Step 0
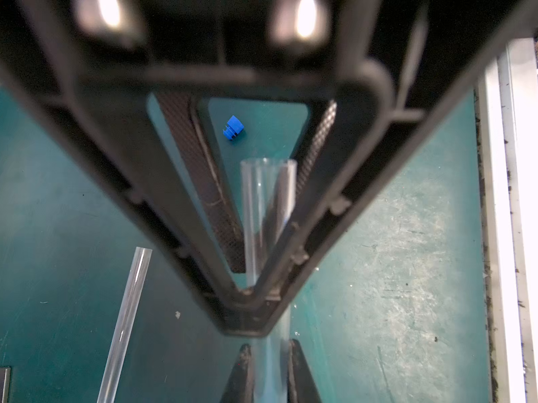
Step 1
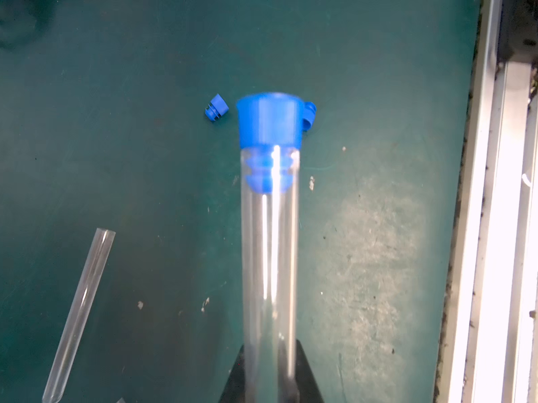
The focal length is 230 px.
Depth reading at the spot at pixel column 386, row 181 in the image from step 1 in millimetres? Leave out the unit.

205

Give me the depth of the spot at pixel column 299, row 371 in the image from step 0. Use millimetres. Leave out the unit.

70

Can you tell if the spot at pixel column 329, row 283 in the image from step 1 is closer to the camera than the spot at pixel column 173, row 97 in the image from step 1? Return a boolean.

True

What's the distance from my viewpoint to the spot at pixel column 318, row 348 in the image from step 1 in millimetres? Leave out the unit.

183

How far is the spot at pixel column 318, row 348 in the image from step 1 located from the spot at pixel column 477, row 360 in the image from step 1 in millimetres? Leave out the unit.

129

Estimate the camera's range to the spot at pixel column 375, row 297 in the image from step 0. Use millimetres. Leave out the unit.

185

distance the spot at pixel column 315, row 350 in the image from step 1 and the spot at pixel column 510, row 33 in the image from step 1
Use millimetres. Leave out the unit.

309

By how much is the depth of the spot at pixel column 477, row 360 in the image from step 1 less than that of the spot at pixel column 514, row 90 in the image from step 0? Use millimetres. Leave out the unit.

36

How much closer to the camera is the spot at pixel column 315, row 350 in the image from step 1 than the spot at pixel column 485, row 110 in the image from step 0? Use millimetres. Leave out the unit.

28

